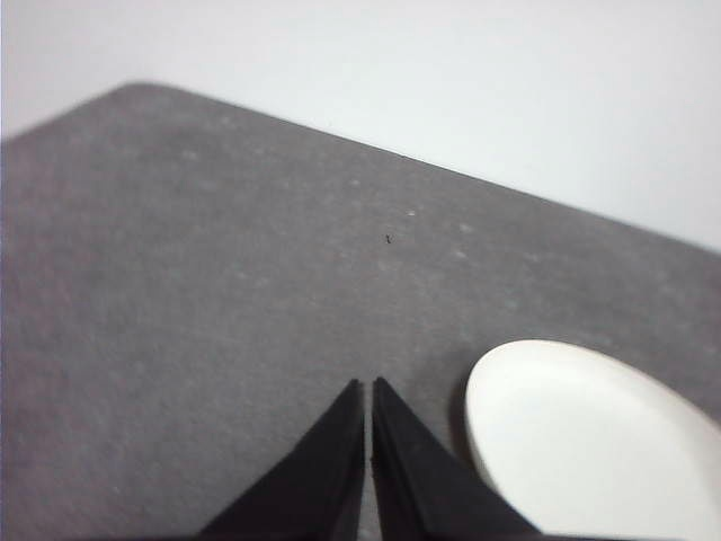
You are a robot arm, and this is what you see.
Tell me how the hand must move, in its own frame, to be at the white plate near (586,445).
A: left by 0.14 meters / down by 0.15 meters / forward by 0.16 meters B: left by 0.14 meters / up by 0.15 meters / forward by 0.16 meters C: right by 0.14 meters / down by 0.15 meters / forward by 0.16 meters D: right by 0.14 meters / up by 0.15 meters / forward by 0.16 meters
C
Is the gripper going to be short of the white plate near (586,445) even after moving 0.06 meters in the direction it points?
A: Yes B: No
A
